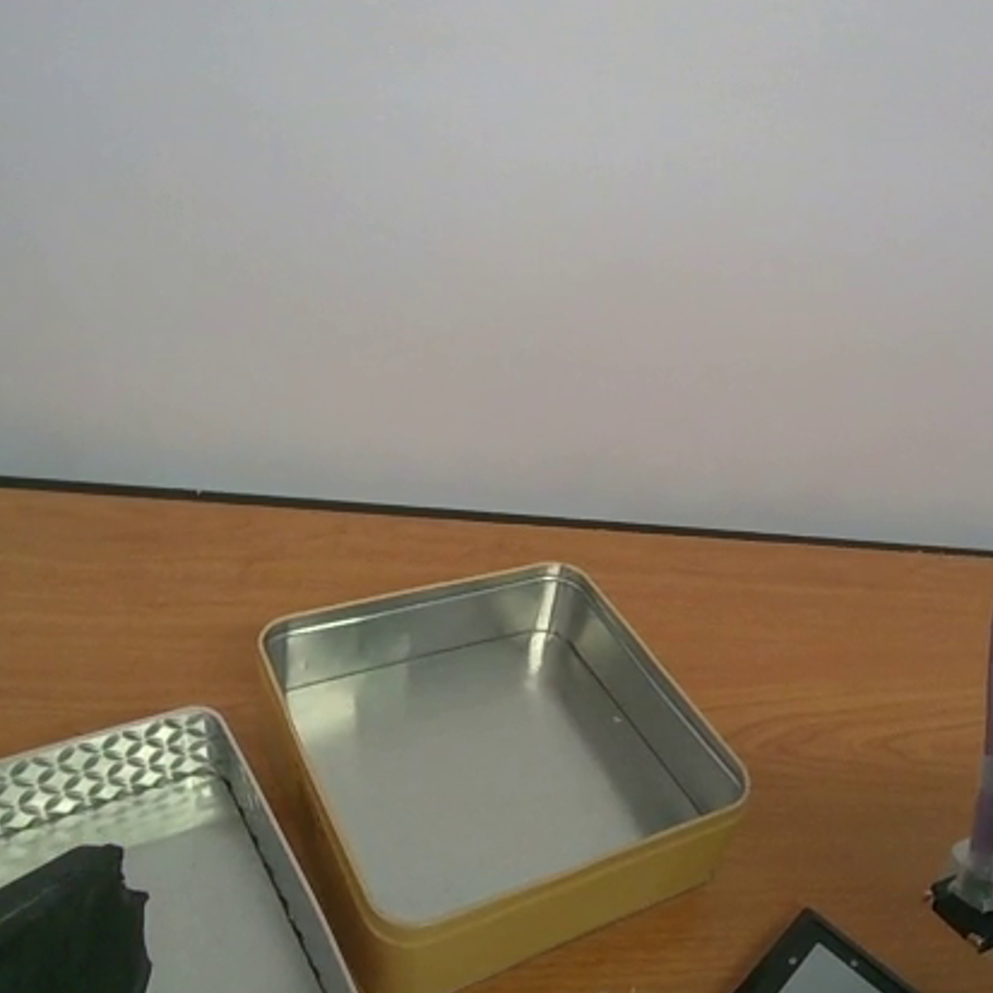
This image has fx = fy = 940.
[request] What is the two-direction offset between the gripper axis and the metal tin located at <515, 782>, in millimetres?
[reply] Left 32 mm, down 224 mm.
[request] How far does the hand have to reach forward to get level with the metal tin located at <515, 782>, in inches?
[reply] Approx. 12.3 in.
